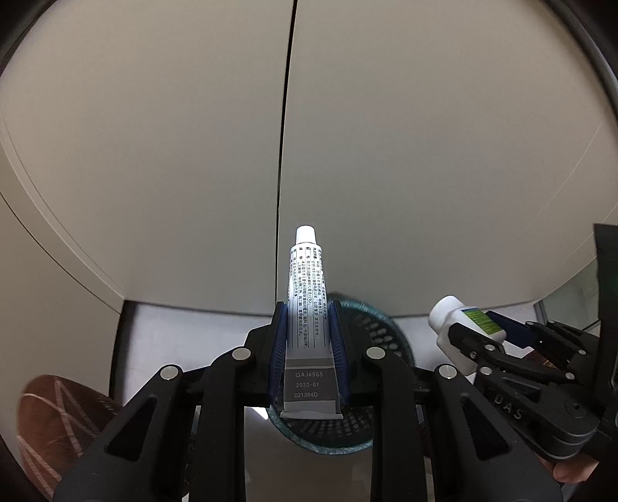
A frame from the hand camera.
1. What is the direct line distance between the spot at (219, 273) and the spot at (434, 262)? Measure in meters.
0.357 metres
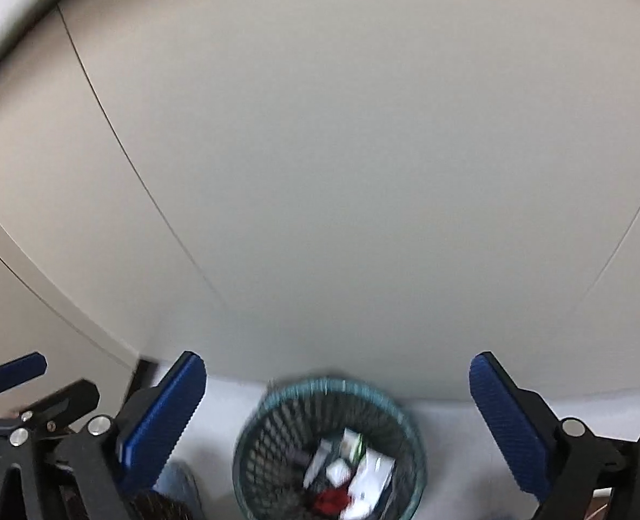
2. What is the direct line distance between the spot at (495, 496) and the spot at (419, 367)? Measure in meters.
0.407 metres
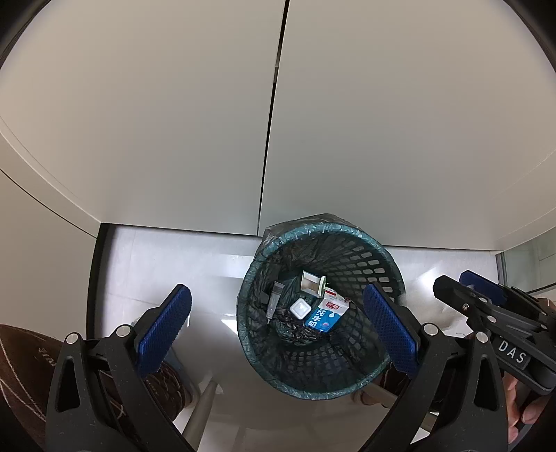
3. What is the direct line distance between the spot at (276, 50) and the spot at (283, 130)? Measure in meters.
0.079 metres
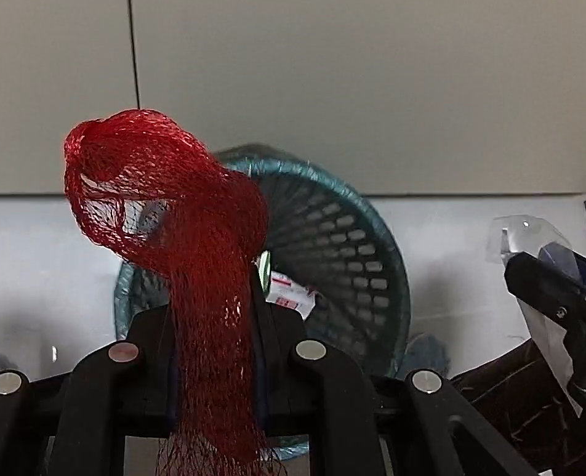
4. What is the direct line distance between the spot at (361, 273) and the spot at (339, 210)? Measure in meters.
0.078 metres
